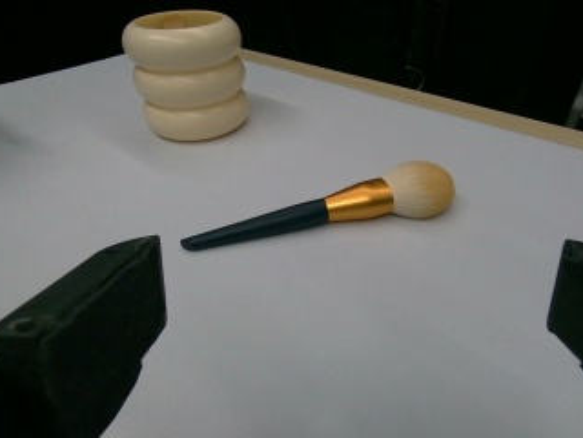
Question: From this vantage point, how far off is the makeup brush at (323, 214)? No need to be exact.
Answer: 11 in.

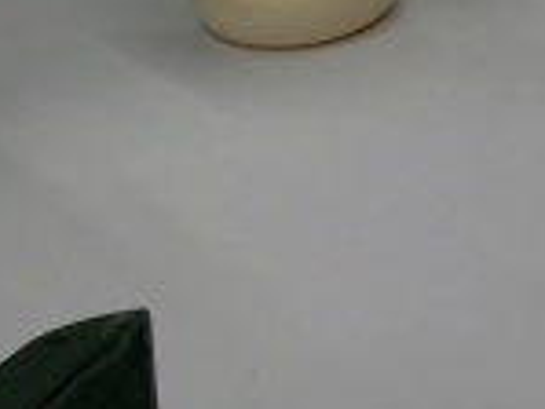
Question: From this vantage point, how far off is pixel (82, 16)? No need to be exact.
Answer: 18 in.

